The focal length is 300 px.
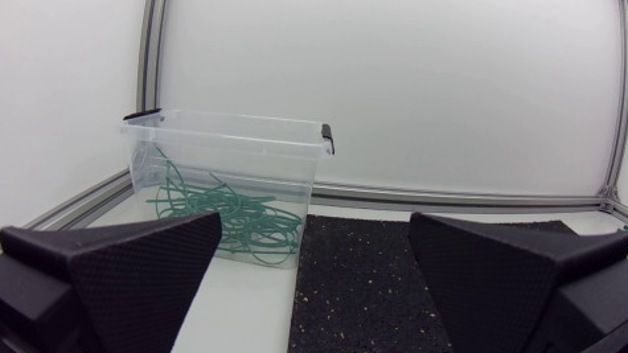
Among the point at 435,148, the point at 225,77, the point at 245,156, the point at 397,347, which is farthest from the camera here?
the point at 435,148

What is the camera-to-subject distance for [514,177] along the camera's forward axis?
2.117 feet

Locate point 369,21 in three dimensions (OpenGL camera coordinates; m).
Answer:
(0.114, 0.311, -0.542)

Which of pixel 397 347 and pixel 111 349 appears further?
pixel 397 347

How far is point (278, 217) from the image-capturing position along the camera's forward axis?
0.363 metres

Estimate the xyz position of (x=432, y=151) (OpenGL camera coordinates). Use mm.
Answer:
(264, 51, -627)

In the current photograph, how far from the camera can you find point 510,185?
65.2 cm

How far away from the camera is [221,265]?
37.5 centimetres

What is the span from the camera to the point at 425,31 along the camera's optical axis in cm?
54.3

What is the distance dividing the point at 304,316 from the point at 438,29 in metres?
0.585

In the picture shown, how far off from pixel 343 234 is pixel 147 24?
0.567 meters

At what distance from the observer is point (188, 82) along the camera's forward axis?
590 mm

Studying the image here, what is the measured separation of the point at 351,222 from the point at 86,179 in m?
0.478

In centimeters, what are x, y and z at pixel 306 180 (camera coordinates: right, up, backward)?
(-0.9, -0.5, -34.0)

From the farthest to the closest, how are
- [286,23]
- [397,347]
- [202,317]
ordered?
[286,23], [202,317], [397,347]

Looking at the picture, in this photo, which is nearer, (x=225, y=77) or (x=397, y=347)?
(x=397, y=347)

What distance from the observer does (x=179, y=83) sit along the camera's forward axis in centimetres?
59.0

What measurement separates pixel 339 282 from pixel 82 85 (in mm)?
493

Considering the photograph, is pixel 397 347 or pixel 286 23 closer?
pixel 397 347

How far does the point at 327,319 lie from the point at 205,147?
0.756 ft

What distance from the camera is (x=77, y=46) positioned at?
331 mm

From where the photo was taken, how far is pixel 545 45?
0.534 meters

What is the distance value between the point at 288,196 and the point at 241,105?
32.9cm
